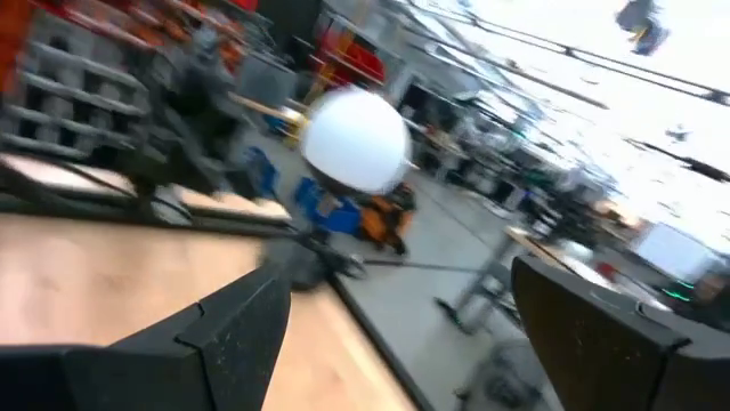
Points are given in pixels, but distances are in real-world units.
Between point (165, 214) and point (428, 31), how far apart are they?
529.2 cm

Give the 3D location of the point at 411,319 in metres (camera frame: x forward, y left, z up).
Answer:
(2.436, -0.293, -0.750)

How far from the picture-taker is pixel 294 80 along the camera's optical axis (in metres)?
2.323

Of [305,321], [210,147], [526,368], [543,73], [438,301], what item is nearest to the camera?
[210,147]

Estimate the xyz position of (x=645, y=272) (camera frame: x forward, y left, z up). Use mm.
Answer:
(2909, -2226, -531)

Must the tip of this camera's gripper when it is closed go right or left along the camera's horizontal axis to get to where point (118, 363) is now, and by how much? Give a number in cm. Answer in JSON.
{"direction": "left", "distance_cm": 3.8}

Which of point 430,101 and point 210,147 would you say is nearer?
point 210,147

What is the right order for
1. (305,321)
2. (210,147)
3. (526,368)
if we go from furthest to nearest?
(526,368) → (305,321) → (210,147)

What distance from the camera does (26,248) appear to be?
20.06 inches

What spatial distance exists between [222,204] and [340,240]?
2.164 meters

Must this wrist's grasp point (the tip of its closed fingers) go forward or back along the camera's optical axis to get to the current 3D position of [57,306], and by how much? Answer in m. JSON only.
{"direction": "forward", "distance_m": 0.350}

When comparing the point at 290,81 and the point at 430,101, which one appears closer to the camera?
the point at 290,81

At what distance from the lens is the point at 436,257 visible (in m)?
3.588

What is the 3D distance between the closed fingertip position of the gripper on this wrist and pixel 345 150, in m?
0.541

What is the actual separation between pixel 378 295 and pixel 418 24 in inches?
166.28

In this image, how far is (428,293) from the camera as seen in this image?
286.9 centimetres

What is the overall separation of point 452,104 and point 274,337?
5.536m

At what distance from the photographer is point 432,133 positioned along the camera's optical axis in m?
5.229

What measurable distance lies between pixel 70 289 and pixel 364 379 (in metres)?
0.450

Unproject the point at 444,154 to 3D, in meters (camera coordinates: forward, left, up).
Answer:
(5.366, -1.128, 0.748)

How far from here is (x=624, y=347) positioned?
6.5 cm

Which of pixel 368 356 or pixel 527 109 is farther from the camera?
pixel 527 109

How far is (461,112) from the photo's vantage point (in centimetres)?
531.1

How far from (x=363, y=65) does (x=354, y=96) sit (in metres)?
3.837

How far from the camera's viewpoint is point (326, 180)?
2.194ft

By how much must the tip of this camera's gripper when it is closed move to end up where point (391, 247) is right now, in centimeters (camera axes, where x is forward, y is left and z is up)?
(322.3, -21.4, -35.4)

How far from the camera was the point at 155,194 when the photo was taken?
675 mm
